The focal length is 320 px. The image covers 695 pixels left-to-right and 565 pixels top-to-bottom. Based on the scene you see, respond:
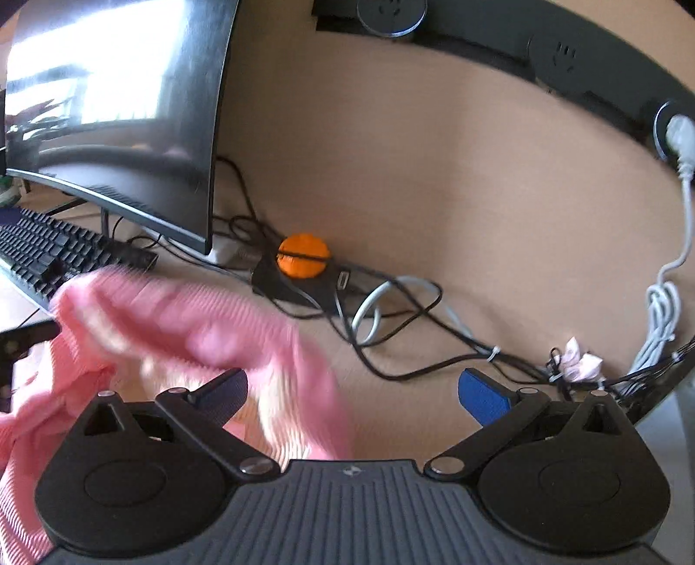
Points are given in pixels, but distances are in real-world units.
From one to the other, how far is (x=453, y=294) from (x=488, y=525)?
0.33 metres

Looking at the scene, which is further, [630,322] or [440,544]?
[630,322]

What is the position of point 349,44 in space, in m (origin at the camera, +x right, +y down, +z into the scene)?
(-0.003, -0.249, 0.249)

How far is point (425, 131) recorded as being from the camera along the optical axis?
275 millimetres

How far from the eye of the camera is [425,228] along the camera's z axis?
330 millimetres

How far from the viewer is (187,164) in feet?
0.81

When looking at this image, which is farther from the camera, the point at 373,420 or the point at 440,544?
the point at 373,420

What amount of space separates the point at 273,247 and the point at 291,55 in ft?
0.75

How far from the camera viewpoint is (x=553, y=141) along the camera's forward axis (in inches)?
8.91

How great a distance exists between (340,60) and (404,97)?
0.256 feet

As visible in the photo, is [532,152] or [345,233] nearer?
[532,152]

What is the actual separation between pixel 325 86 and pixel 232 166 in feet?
0.55

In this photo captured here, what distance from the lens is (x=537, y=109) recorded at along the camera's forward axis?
0.22 metres

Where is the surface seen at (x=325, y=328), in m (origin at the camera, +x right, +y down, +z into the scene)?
(-0.029, 0.034, 0.351)

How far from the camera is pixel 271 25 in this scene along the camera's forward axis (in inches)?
10.10

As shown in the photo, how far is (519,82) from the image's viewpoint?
210 mm

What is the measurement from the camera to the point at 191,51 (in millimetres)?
190

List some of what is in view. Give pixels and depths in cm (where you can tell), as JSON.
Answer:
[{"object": "white cable", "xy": [665, 304]}, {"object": "dark curved monitor", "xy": [117, 113], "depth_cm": 24.4}, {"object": "black keyboard", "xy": [57, 257]}, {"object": "black hub", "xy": [279, 285], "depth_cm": 35.8}, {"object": "black socket rail", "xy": [565, 57], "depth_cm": 16.5}]
